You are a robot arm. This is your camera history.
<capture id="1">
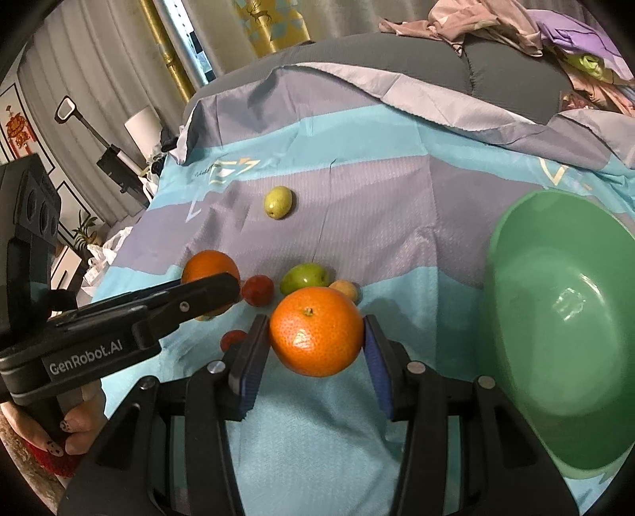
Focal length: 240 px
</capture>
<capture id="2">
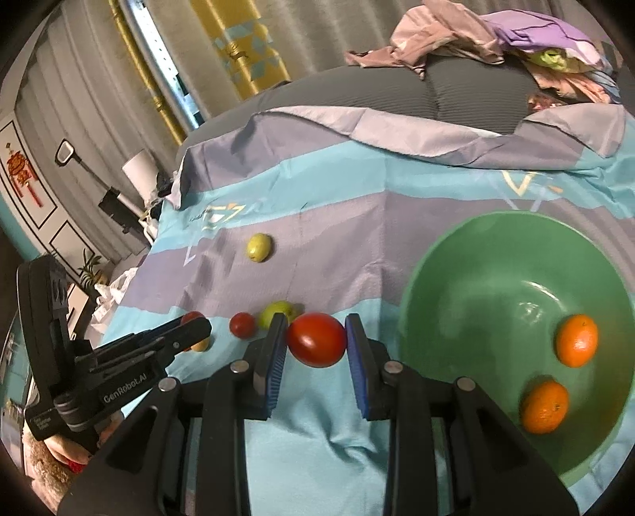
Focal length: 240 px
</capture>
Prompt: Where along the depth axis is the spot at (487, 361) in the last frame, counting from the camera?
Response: 6.1 inches

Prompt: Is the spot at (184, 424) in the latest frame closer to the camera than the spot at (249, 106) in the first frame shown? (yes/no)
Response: yes

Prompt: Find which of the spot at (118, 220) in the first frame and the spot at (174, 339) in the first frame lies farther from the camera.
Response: the spot at (118, 220) in the first frame

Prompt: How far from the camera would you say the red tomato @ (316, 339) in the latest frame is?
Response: 4.2 inches

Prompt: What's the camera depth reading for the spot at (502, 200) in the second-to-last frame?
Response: 8.6 inches

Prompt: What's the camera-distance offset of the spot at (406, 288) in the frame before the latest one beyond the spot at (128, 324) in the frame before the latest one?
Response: 4.5 inches

